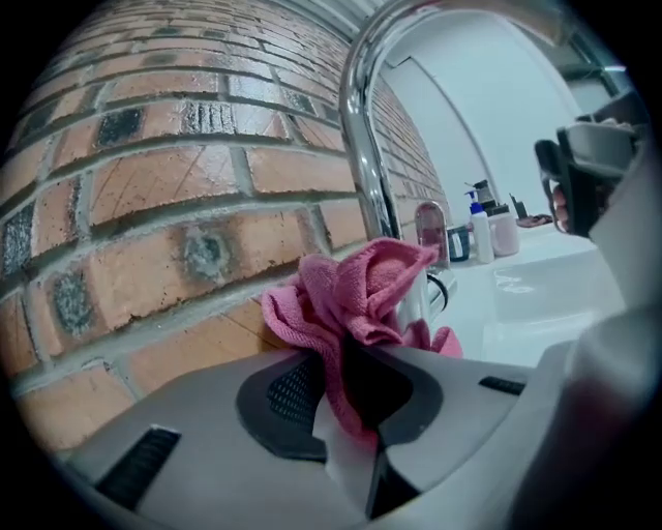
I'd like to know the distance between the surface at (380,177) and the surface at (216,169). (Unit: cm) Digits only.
11.6

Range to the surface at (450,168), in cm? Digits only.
93.8

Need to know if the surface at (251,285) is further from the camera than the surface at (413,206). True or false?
False.

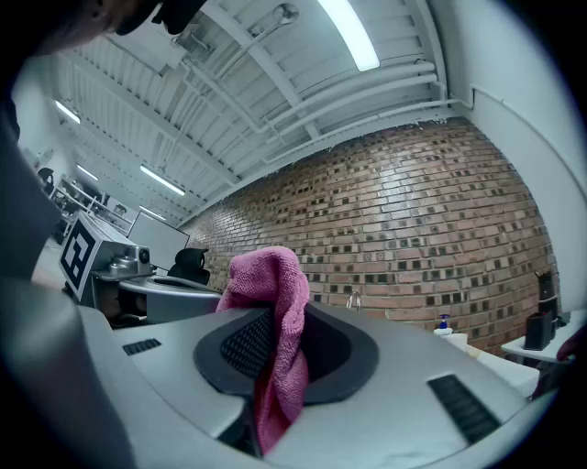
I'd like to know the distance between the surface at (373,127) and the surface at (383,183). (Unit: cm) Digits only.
81.4

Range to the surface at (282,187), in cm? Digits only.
148.0

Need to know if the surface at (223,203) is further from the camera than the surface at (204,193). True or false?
False.

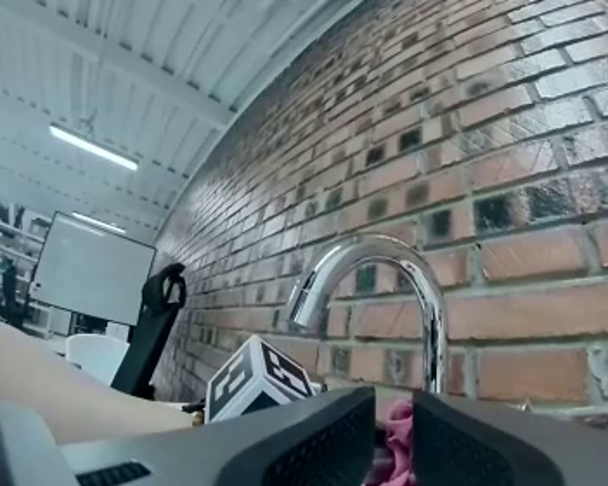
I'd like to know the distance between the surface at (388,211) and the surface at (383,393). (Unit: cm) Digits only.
26.7

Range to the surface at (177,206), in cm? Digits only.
307.6

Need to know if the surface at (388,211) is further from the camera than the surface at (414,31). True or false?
False.

